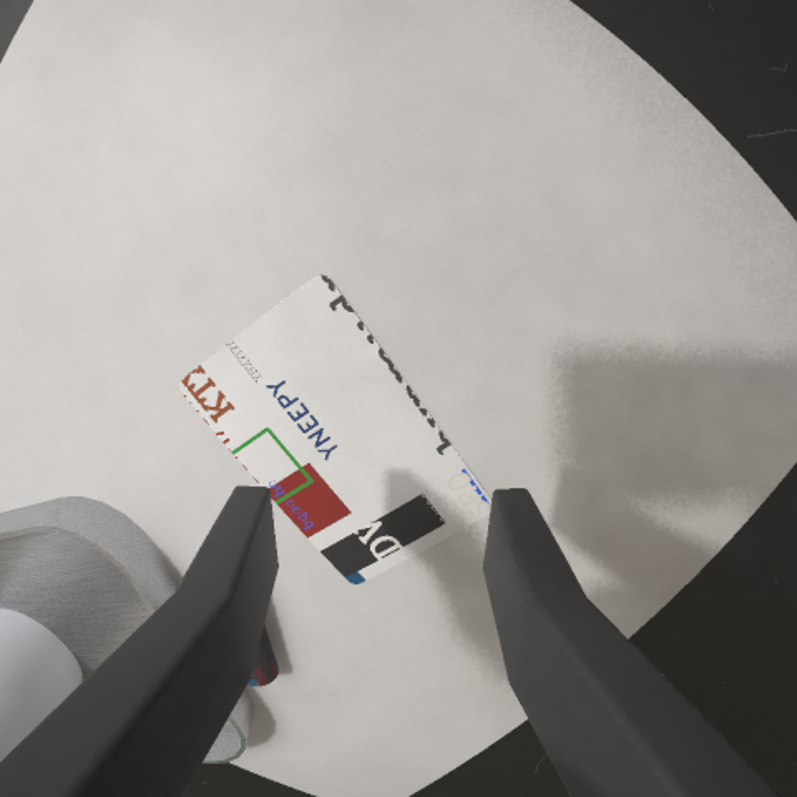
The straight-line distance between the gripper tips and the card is 0.06 meters.
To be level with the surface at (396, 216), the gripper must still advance 0.06 meters.
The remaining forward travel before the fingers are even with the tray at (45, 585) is 0.05 meters.
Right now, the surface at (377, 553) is 0.07 meters from the gripper tips.
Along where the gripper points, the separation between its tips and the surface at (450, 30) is 0.06 meters.
